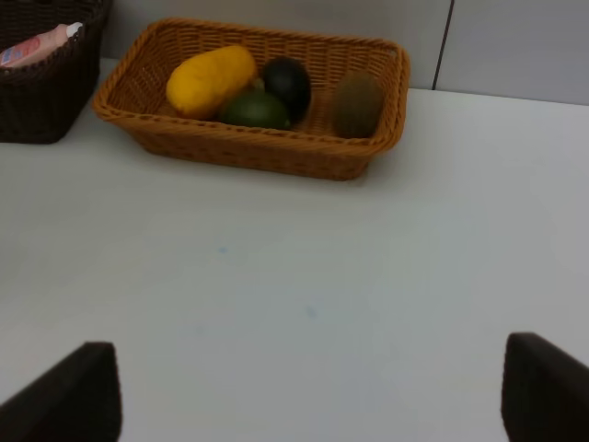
Operator: What's the end-to-end length of the orange-tan basket @ (130, 100) (centimeters)? Leave out the unit.
Robot: 29.6
Operator: At what distance from the camera does the pink bottle appear (centimeters)? Leave out the unit.
Robot: 61.0
